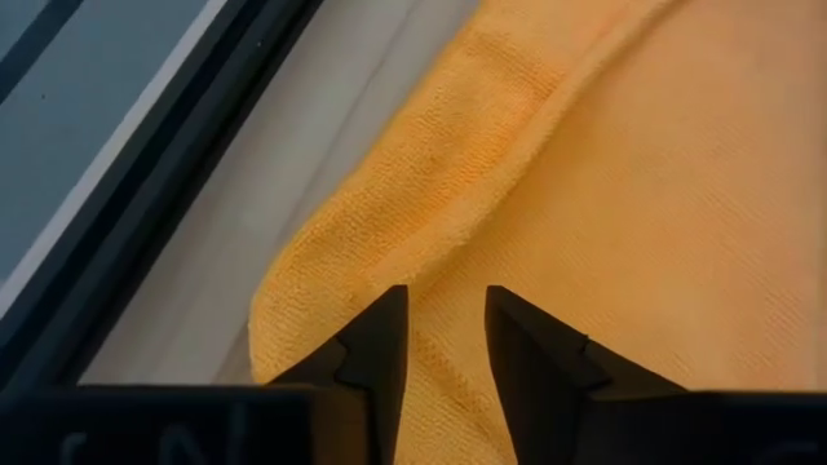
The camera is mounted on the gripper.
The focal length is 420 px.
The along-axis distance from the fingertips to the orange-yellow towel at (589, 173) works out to 2.2 inches.
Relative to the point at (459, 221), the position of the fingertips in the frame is lower.
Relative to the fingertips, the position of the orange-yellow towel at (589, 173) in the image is higher.
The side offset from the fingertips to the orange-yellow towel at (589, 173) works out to 2.1 inches right.
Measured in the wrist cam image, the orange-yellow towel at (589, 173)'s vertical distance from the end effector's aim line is 1.0 inches up.
